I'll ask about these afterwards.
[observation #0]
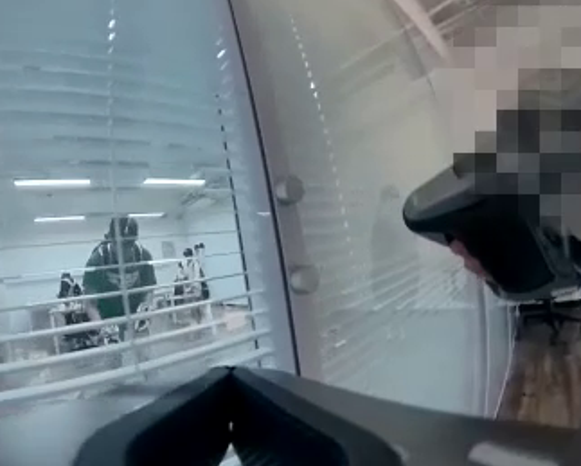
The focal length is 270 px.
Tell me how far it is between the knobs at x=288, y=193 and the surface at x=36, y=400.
29.0 centimetres
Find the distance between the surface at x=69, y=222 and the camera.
15.7 centimetres
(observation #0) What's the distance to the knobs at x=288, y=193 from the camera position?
29.0 centimetres
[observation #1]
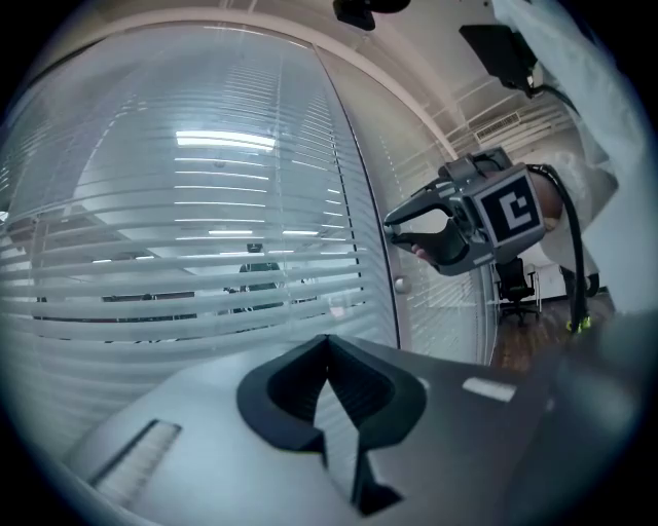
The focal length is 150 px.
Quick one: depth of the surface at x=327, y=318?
17.3 centimetres
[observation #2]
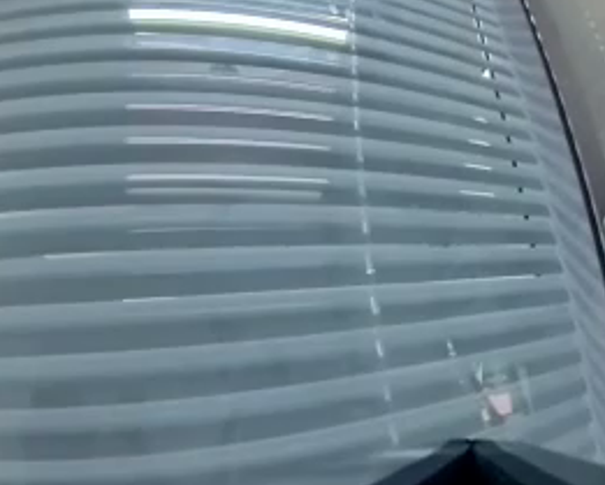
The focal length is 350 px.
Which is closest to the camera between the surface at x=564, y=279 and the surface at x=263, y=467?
the surface at x=263, y=467
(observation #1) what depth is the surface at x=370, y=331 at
20.1 centimetres
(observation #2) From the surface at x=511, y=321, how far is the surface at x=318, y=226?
11.1 centimetres
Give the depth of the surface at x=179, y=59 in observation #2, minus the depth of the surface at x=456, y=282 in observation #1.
-24.9 centimetres
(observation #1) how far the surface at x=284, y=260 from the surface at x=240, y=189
9.7 centimetres
